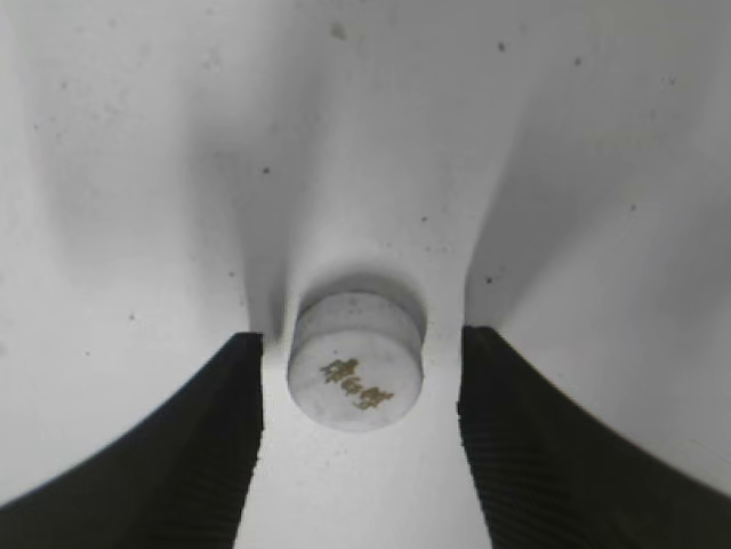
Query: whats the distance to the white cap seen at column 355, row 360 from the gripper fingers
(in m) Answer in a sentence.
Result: The distance from the fingertips to the white cap seen at column 355, row 360 is 0.005 meters.
